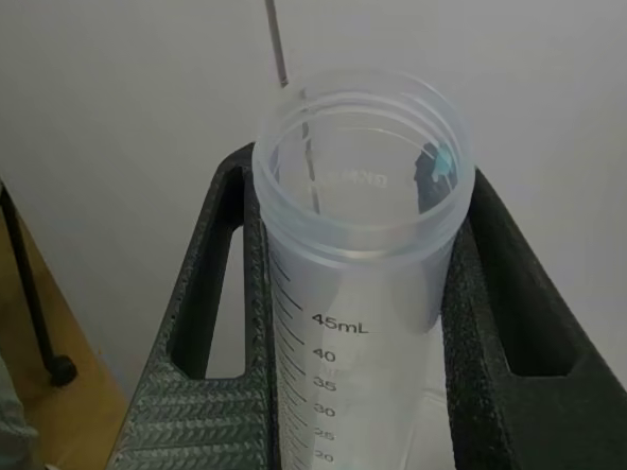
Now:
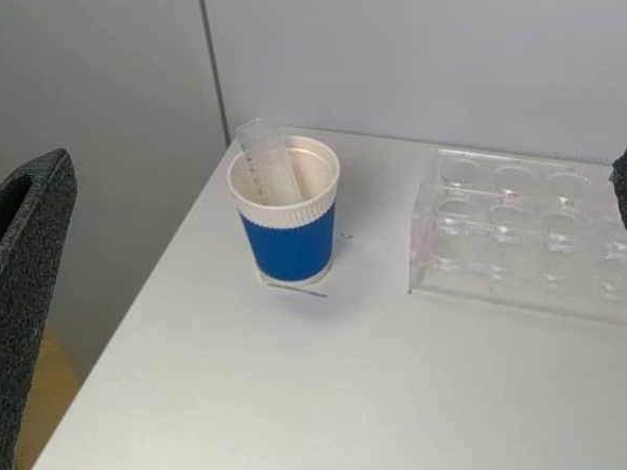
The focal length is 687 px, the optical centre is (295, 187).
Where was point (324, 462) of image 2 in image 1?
out of view
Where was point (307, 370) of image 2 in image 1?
out of view
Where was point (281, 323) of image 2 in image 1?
out of view
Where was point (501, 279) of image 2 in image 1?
out of view
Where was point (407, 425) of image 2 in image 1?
out of view
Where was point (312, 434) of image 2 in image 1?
out of view
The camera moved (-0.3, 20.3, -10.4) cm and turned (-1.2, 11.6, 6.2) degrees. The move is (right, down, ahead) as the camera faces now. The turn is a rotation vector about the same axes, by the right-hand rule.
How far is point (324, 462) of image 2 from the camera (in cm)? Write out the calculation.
In image 1: out of view, so can't triangulate
Depth by eye ≈ 42.5 cm
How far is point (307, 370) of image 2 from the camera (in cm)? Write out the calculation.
In image 1: out of view, so can't triangulate
Depth by eye ≈ 47.7 cm
